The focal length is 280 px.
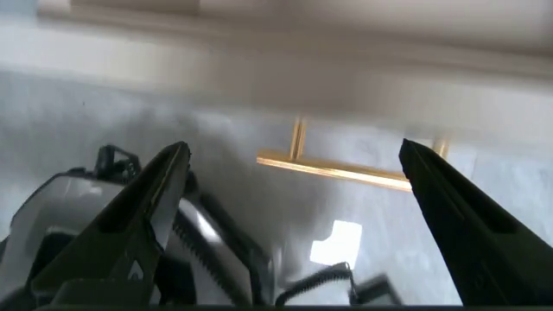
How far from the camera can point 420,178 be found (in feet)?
0.346

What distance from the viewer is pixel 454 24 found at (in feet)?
0.817

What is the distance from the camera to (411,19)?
252 mm

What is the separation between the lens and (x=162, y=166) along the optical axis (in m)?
0.102
